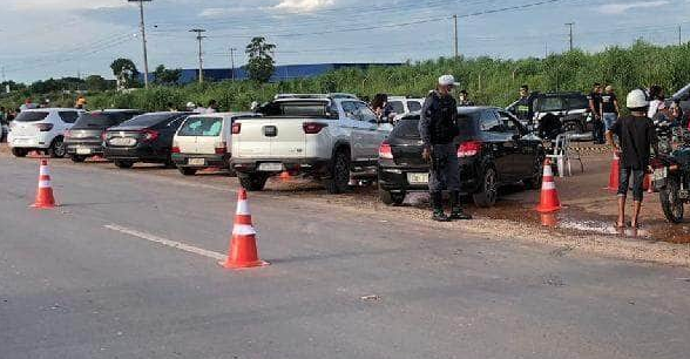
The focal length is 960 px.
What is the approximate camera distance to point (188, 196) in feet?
56.5

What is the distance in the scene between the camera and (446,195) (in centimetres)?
1504

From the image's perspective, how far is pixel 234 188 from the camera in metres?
19.3

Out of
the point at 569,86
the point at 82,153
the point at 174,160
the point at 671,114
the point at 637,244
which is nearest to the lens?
the point at 637,244

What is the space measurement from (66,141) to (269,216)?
15.6 m

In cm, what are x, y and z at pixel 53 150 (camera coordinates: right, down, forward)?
(-924, -94, 3158)

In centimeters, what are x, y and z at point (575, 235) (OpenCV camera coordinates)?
(284, 69, 1169)

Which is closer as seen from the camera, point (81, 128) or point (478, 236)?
point (478, 236)

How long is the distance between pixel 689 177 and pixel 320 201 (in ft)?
20.5

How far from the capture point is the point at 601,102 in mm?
28224

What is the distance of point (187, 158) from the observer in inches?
844

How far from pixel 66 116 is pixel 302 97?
15.4m

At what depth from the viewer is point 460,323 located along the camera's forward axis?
23.1 ft

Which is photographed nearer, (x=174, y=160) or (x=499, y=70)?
(x=174, y=160)

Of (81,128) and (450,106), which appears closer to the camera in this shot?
(450,106)

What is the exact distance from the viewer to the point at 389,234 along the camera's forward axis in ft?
39.1

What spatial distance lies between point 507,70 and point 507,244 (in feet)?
133

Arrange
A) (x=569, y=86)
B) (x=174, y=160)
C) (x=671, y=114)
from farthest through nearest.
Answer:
(x=569, y=86), (x=174, y=160), (x=671, y=114)

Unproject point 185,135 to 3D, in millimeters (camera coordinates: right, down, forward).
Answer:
(-3496, -983, 21650)

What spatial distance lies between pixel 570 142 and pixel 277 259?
1981cm

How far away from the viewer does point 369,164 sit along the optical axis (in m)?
18.1

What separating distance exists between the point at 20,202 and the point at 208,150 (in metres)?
5.46

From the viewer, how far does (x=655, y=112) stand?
696 inches
